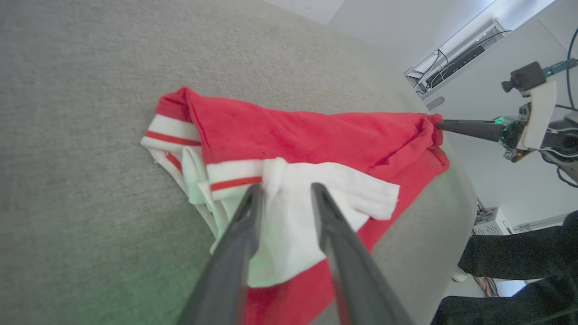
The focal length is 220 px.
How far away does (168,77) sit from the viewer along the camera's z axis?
162 millimetres

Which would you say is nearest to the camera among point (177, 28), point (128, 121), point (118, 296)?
point (118, 296)

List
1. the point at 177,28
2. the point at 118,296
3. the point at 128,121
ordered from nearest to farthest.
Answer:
1. the point at 118,296
2. the point at 128,121
3. the point at 177,28

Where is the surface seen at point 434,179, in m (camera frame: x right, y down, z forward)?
(0.244, 0.042, 0.364)

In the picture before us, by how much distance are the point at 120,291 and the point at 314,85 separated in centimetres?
25.2

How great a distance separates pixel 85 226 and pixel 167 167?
0.05 metres

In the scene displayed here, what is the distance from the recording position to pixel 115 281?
9.6 cm

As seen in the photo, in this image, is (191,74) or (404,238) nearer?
(191,74)

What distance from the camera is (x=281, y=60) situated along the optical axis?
0.26 meters

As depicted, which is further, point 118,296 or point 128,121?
point 128,121

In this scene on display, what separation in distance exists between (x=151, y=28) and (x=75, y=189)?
0.14 m

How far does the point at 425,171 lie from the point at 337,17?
0.58 meters

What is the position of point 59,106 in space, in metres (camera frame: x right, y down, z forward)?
(-0.124, -0.026, 0.116)

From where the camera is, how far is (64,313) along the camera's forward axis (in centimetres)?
8.3

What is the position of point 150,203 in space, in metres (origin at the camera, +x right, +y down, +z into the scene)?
(-0.073, 0.026, 0.117)

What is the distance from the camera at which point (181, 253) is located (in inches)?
4.51

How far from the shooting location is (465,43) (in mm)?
1575

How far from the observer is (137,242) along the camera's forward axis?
10.6cm

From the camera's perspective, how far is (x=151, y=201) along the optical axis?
117 mm

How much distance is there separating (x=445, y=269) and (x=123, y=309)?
0.33 meters

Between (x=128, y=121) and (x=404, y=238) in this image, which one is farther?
(x=404, y=238)

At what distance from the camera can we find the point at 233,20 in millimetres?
253

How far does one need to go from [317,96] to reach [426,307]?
0.25m
